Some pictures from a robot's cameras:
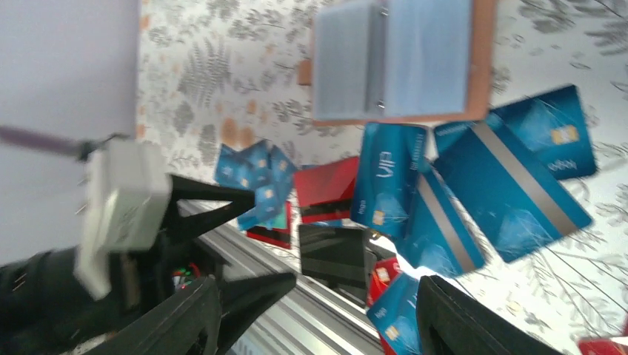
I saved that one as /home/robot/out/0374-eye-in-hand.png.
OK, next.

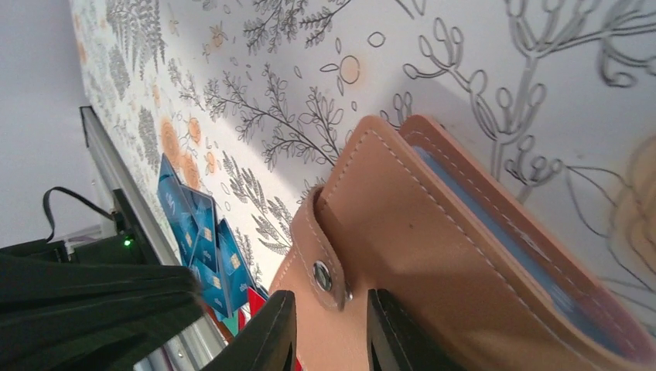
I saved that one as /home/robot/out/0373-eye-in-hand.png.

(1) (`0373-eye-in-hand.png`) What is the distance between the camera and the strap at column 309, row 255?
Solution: 106 mm
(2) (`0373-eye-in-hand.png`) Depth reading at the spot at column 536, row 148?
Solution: 74 mm
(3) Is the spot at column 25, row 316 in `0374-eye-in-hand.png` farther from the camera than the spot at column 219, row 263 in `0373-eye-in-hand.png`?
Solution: Nope
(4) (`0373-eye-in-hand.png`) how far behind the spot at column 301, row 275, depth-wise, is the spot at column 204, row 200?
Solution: 112 mm
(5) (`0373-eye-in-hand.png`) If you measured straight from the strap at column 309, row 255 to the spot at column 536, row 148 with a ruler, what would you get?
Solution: 69 mm
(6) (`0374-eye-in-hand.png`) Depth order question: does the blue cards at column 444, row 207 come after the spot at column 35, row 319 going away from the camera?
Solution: Yep
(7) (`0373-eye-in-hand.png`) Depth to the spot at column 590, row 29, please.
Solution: 63 mm
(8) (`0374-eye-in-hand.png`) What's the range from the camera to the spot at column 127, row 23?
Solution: 620 mm
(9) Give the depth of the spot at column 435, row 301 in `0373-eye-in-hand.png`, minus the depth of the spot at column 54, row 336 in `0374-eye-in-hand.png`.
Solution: -92 mm
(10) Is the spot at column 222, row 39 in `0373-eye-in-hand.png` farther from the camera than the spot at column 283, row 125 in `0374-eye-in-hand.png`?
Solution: Nope
